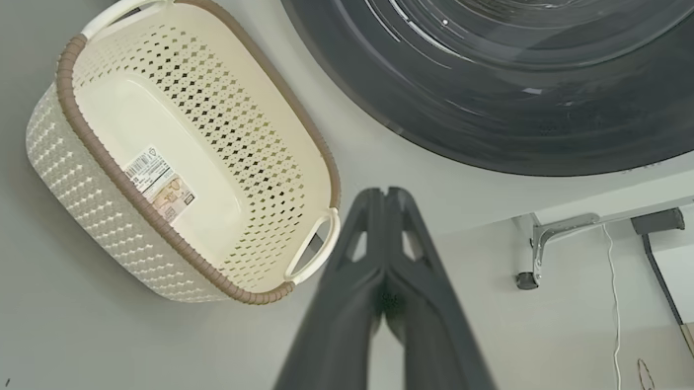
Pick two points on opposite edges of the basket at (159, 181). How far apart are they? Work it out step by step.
Physical size ~ 24.6 cm
Edges: (92, 235), (283, 82)
Size in the image = sqrt((283 - 92)**2 + (235 - 82)**2) = 245 px
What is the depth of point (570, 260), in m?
1.797
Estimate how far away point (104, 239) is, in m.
0.423
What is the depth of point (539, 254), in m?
1.342
